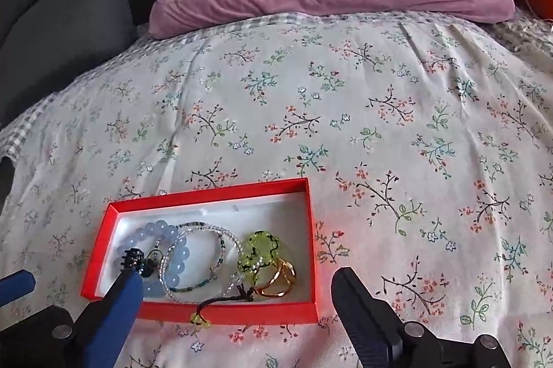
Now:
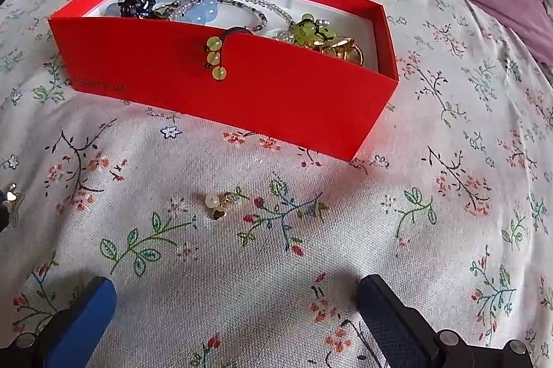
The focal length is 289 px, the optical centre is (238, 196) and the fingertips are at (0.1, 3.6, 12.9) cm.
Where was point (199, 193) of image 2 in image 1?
out of view
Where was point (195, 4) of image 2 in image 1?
[172, 249]
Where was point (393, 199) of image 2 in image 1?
[349, 347]
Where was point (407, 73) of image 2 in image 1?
[358, 197]
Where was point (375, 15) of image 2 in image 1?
[306, 193]
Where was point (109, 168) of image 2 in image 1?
out of view
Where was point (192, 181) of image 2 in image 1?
out of view
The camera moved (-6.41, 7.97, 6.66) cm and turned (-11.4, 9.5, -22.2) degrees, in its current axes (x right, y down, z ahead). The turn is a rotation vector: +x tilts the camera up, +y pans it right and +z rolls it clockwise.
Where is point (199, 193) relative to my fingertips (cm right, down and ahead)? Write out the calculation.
In image 1: out of view, so can't triangulate
Depth by eye ~ 12.4 cm
Right of the camera = (x - centre x) * depth / focal length = (199 - 238) * 12.4 / 289 = -1.7 cm
Down from the camera = (y - centre y) * depth / focal length = (193 - 196) * 12.4 / 289 = -0.1 cm
Offset = (right, down, depth) - fingertips = (-1.7, -0.1, 12.4) - (0.1, 3.6, 12.9) = (-1.8, -3.7, -0.5) cm
If I closed now, would that point be between the fingertips? no
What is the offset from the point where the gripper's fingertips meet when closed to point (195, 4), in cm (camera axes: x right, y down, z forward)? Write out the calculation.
In image 1: (172, 249)
Lens distortion: too large to triangulate
Depth by eye ~ 13.3 cm
Right of the camera ~ -2.4 cm
Down from the camera ~ -10.6 cm
Offset = (right, down, depth) - fingertips = (-2.4, -10.6, 13.3) - (0.1, 3.6, 12.9) = (-2.5, -14.2, 0.4) cm
If I closed now, would that point be between the fingertips? no
